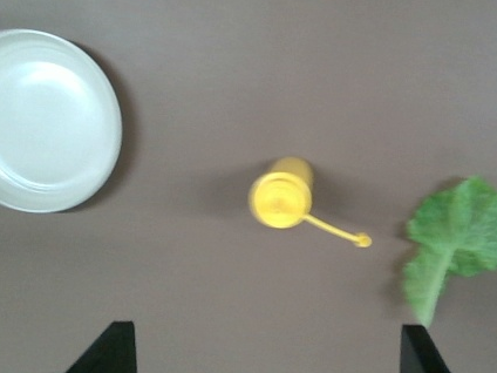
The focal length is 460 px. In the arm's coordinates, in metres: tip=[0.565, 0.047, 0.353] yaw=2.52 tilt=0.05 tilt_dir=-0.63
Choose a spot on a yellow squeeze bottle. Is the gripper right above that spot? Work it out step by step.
Yellow squeeze bottle: at (281, 194)
Going straight down, the gripper lands at: (299, 214)
Error right in the picture ≈ -0.014 m
Error up in the picture ≈ 0.017 m
Picture right, in the arm's axes = (cos(yaw), sin(yaw)) = (cos(2.52), sin(2.52)) = (-0.813, 0.582)
Picture up, in the arm's axes = (-sin(yaw), cos(yaw)) = (-0.582, -0.813)
Move = error right × picture right + error up × picture up = -0.014 × (-0.813, 0.582) + 0.017 × (-0.582, -0.813) = (0.001, -0.022) m
Target = tip + move = (0.565, 0.047) + (0.001, -0.022) = (0.566, 0.025) m
Length of the move = √(0.001² + (-0.022)²) = 0.022 m
Lined up (within 0.02 m)? 0.022 ≥ 0.02, so no
